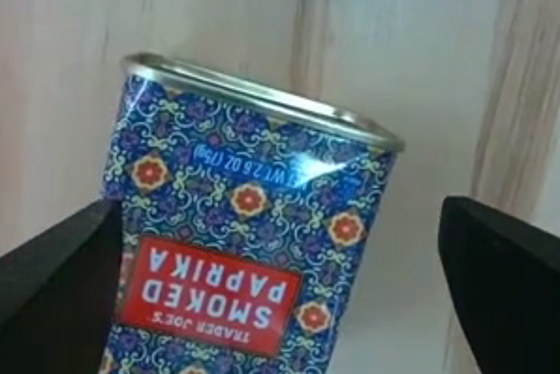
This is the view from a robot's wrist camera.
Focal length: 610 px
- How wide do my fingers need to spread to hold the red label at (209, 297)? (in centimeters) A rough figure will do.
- 2 cm.
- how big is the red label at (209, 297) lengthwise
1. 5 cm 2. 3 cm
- 2. 3 cm
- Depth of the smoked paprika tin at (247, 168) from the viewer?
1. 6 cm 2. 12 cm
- 2. 12 cm
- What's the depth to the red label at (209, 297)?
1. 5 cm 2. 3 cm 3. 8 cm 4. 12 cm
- 4. 12 cm
